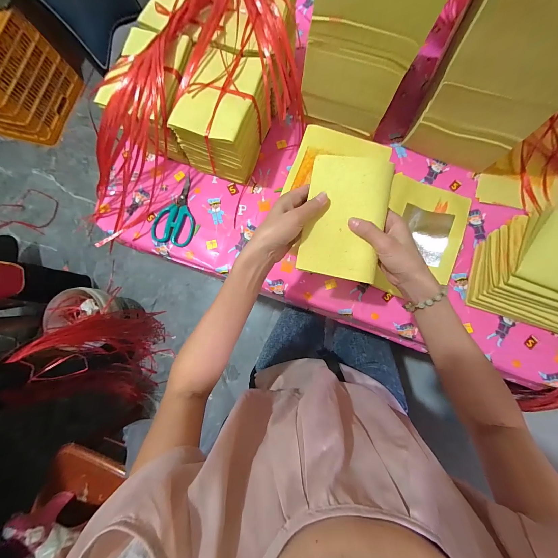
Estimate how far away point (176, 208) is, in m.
0.527
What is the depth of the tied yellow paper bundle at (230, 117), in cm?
48.2
